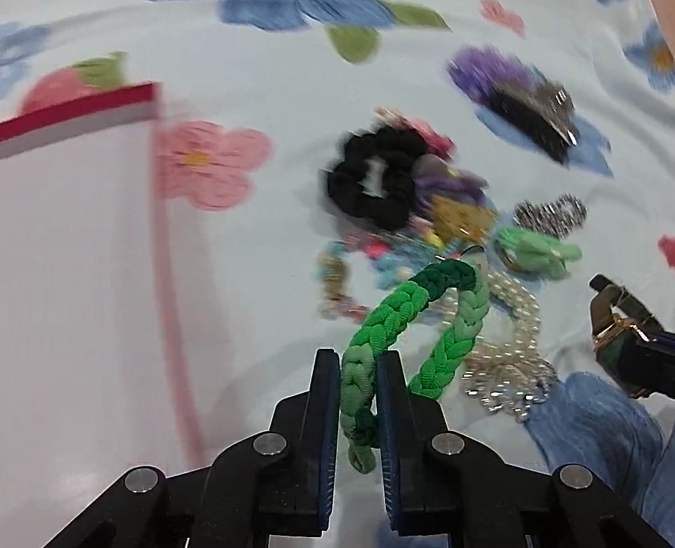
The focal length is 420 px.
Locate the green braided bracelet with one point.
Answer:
(423, 327)

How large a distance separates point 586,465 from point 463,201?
16.5 cm

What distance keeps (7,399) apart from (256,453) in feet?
0.528

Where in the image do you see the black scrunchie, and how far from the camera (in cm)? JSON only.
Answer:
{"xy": [375, 184], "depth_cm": 23.9}

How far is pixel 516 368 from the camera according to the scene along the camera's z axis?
0.193 metres

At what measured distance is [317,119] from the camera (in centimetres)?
27.7

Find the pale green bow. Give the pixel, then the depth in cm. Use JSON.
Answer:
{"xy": [535, 252], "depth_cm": 22.7}

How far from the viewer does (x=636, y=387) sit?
14.2 cm

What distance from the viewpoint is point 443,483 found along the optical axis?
0.239 feet

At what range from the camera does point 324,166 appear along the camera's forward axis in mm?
255

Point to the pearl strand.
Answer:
(512, 347)

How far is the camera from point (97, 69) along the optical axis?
0.855 feet

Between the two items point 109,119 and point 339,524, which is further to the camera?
point 109,119

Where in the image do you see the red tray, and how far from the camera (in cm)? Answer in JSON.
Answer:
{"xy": [15, 300], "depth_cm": 17.7}

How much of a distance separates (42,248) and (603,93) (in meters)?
0.667

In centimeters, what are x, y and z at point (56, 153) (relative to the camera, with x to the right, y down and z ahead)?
(-19.3, -7.9, 23.2)

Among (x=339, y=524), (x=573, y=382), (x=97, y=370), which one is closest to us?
(x=339, y=524)

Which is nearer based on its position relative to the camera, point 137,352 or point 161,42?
point 137,352

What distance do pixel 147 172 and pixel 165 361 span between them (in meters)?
0.121

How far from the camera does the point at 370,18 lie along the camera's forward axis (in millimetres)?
380

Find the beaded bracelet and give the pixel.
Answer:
(355, 272)

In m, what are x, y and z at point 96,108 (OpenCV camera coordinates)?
(-0.165, -0.110, 0.235)

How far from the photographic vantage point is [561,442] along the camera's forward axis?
0.158 m
